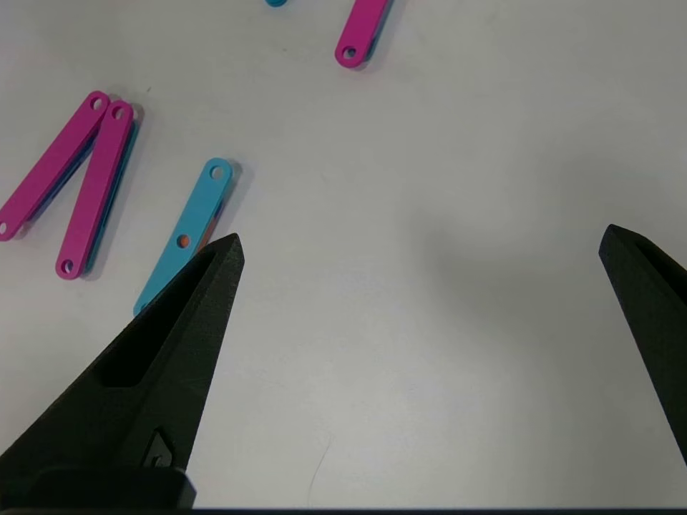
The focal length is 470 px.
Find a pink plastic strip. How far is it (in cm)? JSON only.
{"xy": [120, 113], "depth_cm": 32.9}
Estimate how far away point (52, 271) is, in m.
0.330
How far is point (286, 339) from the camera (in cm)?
29.4
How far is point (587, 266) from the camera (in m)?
0.271
